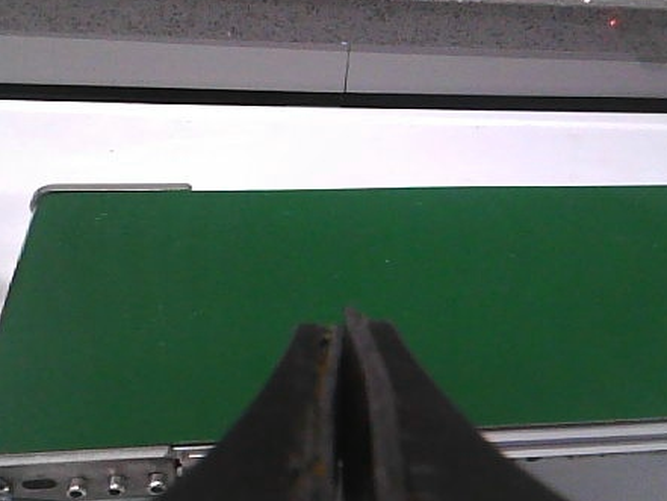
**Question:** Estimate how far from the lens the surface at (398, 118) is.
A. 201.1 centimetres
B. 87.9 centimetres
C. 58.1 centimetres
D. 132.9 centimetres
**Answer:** C. 58.1 centimetres

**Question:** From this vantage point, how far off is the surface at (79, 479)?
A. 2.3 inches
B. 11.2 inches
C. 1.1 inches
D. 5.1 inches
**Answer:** B. 11.2 inches

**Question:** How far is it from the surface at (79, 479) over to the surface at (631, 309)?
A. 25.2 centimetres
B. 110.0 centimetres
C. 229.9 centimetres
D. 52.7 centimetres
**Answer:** A. 25.2 centimetres

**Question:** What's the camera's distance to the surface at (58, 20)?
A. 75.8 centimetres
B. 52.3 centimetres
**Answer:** B. 52.3 centimetres

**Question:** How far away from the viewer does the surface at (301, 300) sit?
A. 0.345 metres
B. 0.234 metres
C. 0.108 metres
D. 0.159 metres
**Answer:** A. 0.345 metres

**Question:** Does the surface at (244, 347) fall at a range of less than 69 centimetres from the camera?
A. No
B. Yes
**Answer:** B. Yes

